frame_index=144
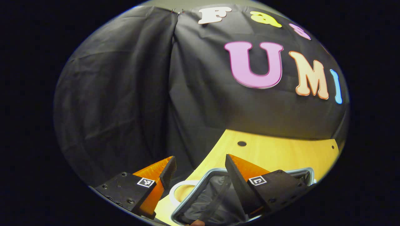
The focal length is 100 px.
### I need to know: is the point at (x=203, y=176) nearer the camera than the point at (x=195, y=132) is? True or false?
true

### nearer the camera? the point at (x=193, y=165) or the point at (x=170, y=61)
the point at (x=170, y=61)

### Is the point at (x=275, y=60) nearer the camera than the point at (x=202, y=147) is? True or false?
true

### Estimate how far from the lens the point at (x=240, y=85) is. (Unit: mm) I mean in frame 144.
around 512 millimetres

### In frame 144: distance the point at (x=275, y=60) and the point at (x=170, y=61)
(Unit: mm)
around 697 millimetres

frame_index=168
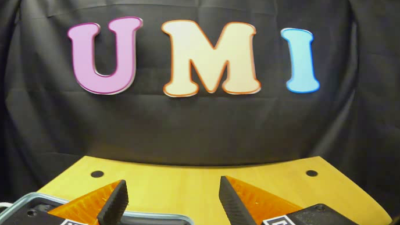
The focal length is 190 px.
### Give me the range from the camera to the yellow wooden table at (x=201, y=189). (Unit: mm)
around 596 millimetres

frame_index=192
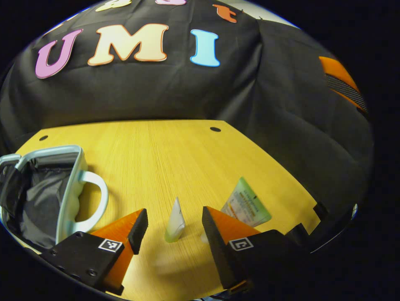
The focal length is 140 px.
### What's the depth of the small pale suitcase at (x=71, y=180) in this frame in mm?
around 143 millimetres

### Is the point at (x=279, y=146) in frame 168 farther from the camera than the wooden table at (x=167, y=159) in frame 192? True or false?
true

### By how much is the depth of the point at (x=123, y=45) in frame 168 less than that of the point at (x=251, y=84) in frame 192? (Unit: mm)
141 millimetres

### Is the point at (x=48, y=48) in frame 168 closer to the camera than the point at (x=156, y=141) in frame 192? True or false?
false

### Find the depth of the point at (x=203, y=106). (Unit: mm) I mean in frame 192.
around 693 millimetres

